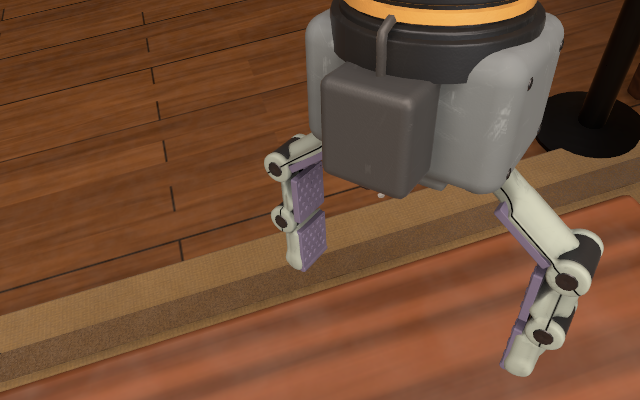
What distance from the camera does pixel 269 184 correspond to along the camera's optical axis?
1623mm

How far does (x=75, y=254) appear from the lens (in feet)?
4.976

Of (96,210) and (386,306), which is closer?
(386,306)

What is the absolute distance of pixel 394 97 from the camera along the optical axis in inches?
5.80

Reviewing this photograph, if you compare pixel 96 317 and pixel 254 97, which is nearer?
pixel 96 317

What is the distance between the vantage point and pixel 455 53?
0.148 metres

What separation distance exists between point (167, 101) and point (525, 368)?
1.872 metres

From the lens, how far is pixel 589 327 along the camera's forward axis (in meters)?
0.440

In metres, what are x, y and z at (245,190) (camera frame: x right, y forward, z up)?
(-0.229, 1.616, 0.029)

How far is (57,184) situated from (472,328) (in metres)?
1.602

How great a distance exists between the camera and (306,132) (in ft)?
5.762

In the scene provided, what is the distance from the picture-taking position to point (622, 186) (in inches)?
57.77

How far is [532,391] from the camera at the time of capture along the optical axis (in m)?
0.411

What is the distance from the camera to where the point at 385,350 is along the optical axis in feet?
1.452

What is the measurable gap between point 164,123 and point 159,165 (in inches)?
8.09

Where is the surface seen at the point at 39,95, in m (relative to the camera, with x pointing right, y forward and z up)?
(-1.079, 2.018, 0.402)

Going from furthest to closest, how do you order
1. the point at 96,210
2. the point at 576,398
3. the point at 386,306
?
the point at 96,210
the point at 386,306
the point at 576,398

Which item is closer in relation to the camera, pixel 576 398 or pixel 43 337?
pixel 576 398

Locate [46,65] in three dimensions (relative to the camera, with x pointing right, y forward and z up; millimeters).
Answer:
(-1117, 2143, 549)

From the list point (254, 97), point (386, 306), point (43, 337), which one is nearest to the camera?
point (386, 306)

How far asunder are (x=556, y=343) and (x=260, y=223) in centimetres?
135.0

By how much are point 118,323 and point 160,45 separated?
1.270 metres

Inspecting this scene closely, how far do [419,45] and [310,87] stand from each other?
0.173 ft
